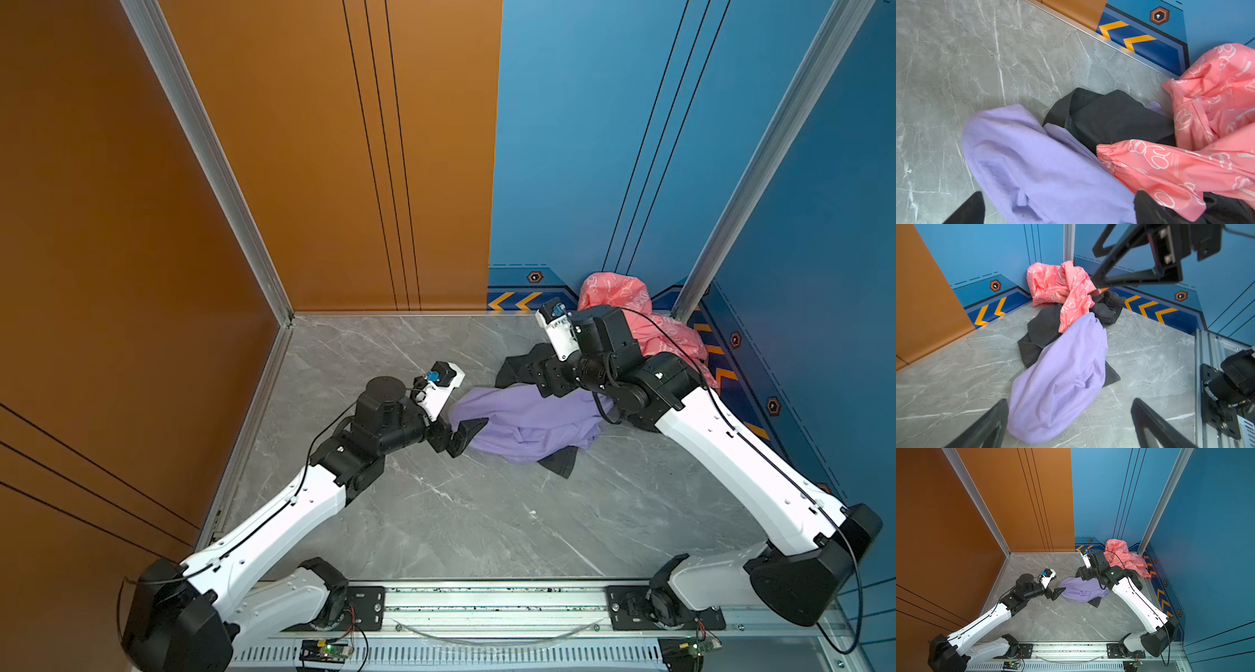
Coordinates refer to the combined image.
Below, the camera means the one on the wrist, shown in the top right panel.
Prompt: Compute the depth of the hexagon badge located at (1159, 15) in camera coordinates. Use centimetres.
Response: I'd estimate 44.6 centimetres.

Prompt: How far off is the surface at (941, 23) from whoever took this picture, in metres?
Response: 0.445 metres from the camera.

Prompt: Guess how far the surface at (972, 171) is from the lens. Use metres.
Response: Estimated at 0.324 metres.

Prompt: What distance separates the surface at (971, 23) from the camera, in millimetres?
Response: That's 463 millimetres.

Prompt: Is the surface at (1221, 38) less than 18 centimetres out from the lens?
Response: no

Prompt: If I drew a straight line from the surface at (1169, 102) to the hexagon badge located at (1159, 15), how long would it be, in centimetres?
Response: 21.1 centimetres or so.

